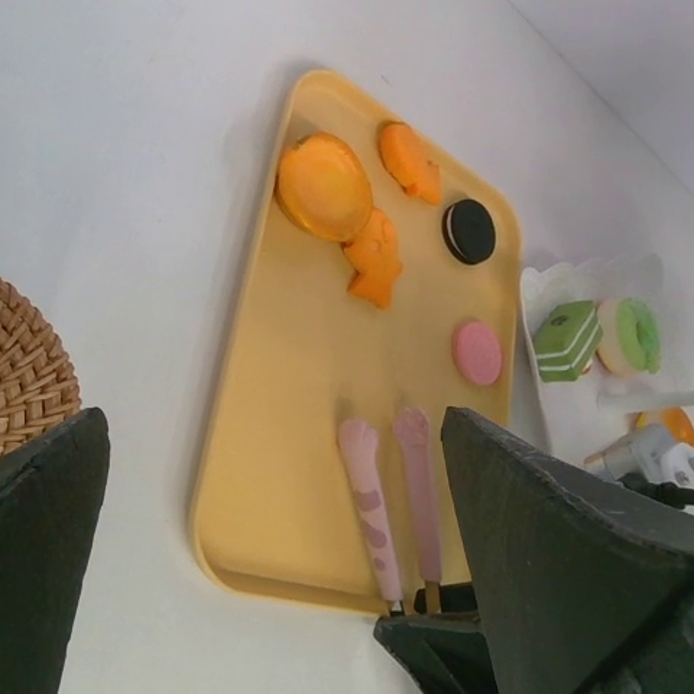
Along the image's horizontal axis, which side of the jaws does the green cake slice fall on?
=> Right
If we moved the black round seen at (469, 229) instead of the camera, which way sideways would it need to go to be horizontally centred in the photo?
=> Left
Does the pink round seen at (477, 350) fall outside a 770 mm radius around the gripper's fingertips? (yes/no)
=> No
